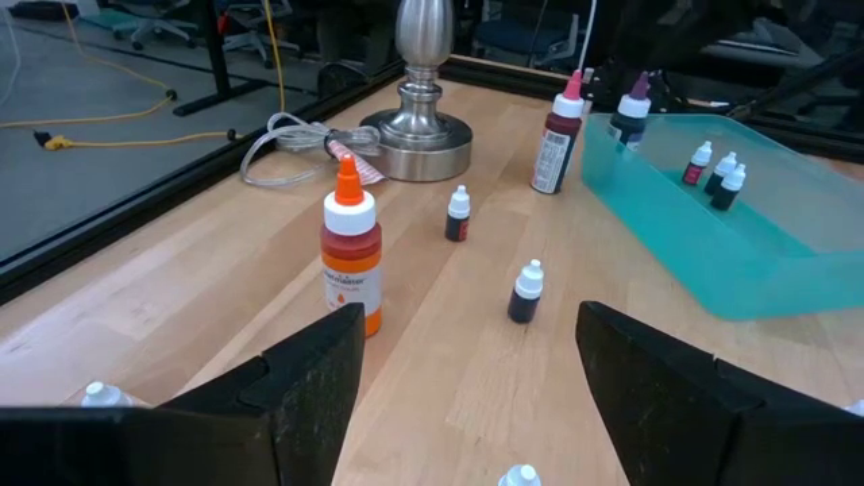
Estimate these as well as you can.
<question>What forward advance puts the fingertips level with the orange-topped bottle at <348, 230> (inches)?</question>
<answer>4.9 in</answer>
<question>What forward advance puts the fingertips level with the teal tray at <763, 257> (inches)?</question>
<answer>6.8 in</answer>
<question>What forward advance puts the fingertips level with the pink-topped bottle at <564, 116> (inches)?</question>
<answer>12.9 in</answer>
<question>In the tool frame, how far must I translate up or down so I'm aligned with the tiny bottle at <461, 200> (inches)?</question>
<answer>down by 1.2 in</answer>
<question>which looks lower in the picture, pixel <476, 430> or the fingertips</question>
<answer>pixel <476, 430></answer>
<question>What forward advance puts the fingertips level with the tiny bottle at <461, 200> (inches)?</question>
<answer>10.0 in</answer>
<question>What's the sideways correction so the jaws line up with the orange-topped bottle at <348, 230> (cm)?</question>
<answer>left by 5.7 cm</answer>
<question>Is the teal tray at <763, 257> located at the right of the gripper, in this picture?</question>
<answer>yes</answer>
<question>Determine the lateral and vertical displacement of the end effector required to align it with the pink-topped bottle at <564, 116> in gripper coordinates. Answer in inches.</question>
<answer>right by 4.3 in / up by 1.3 in</answer>
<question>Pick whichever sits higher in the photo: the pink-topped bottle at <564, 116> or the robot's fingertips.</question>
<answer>the pink-topped bottle at <564, 116></answer>
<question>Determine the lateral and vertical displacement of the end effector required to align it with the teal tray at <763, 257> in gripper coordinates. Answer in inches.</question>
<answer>right by 8.1 in / down by 1.9 in</answer>
